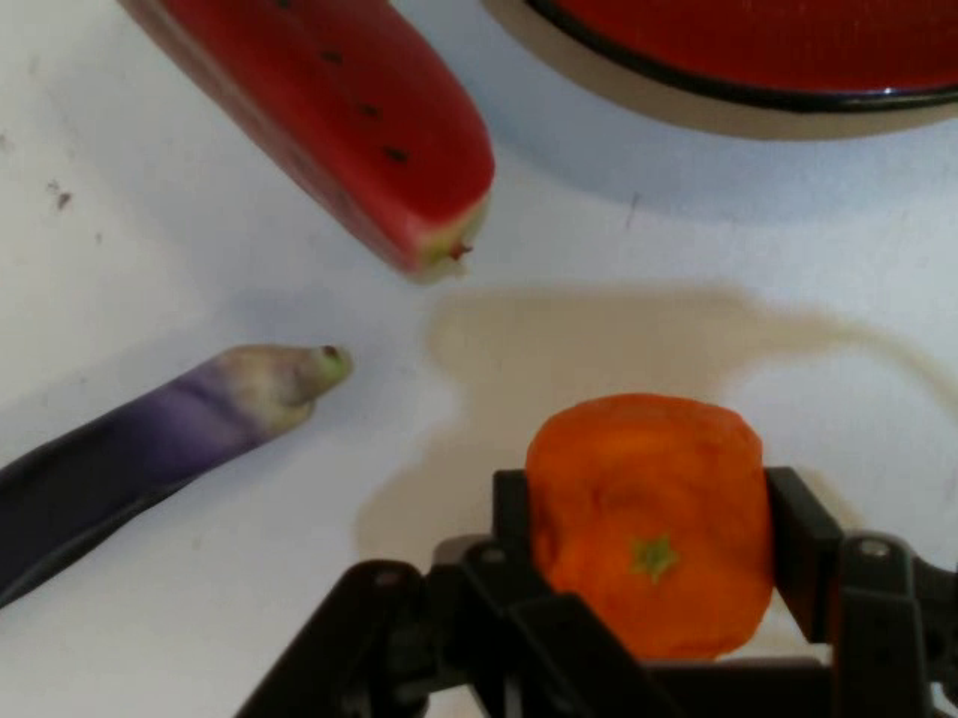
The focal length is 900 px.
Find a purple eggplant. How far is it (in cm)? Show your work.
Position in the image: (142, 449)
Endpoints: (127, 403), (180, 488)
Apparent size = √((180 − 127)² + (488 − 403)²) = 100 px
Real size ≈ 3.0 cm
Distance = focal length × real size ÷ apparent size = 900 × 3.0 ÷ 100 = 27.0 cm
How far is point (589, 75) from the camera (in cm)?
26.6
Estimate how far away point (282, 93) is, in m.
0.207
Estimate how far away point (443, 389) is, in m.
0.281
